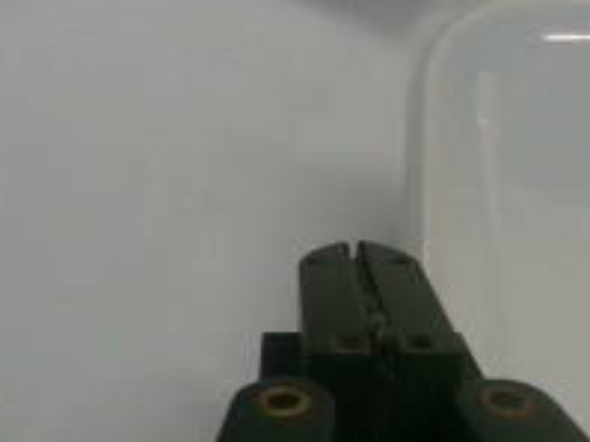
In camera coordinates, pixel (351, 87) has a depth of 21.1 centimeters.
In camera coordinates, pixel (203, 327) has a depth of 16.9 centimeters.
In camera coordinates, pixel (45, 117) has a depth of 20.7 centimeters.
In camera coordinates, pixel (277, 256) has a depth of 18.0 centimeters.
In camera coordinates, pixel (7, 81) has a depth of 21.5 centimeters.
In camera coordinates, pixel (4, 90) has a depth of 21.3 centimeters.
